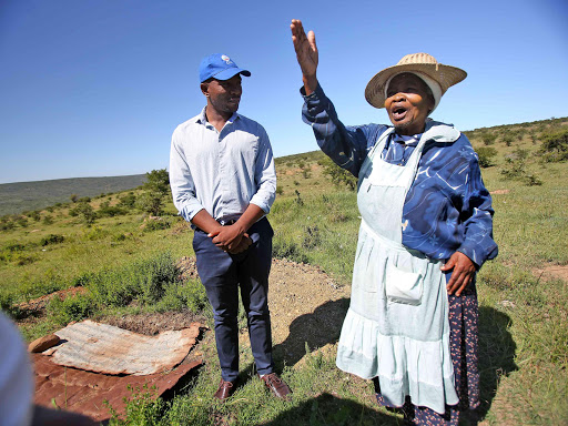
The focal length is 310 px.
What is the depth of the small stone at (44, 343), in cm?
298.1
